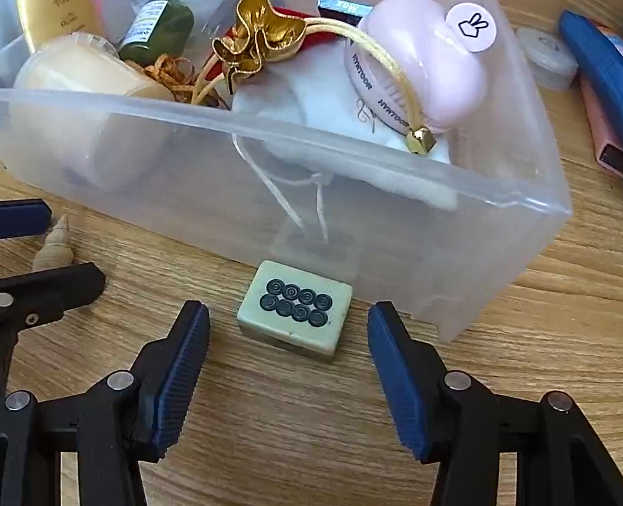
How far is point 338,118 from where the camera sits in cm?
12.7

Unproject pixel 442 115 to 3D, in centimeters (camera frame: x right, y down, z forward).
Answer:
(5.0, -5.0, 12.2)

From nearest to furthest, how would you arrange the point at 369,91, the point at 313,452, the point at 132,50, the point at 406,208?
the point at 406,208 < the point at 313,452 < the point at 369,91 < the point at 132,50

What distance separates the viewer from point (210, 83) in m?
0.132

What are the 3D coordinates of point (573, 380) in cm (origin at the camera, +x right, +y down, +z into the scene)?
(10.8, 5.5, 11.4)

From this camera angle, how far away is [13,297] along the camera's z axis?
8.5 cm

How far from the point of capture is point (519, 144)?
3.37 inches

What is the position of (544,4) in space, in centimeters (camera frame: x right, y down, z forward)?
(21.4, -21.1, 21.5)

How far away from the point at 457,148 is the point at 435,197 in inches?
3.28

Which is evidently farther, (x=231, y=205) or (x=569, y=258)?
(x=569, y=258)

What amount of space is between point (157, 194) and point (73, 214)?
75 mm

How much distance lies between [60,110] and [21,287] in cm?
6.1

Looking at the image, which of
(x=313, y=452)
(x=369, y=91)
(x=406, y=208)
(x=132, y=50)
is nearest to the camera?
(x=406, y=208)

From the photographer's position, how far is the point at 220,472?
99 mm

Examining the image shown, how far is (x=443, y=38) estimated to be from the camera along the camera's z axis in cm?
11.1

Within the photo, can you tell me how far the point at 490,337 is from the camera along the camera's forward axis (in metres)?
0.126

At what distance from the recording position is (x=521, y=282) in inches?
5.47

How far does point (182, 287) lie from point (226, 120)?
80 millimetres

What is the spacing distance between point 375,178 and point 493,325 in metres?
0.092

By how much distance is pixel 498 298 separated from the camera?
0.443ft

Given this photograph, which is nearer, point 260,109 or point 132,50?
point 260,109

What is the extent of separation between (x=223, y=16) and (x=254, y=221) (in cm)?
18.0
